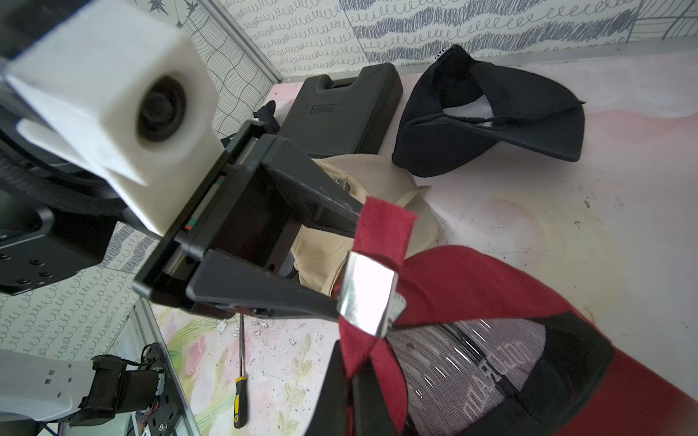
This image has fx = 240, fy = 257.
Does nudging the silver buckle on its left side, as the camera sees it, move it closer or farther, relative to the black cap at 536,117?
closer
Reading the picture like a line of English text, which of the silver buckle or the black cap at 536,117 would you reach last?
the black cap
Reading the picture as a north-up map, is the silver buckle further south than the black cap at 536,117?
yes
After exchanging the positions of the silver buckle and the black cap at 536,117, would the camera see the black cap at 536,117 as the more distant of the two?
no
